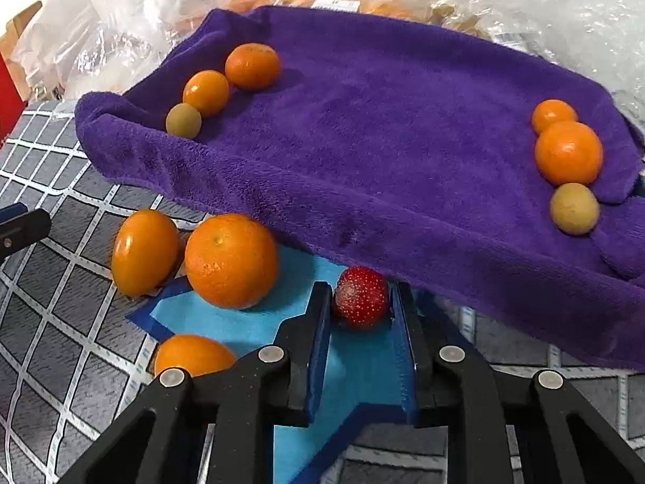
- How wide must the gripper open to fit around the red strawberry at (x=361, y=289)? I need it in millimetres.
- 19 millimetres.
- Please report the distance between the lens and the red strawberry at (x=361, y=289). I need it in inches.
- 4 inches.
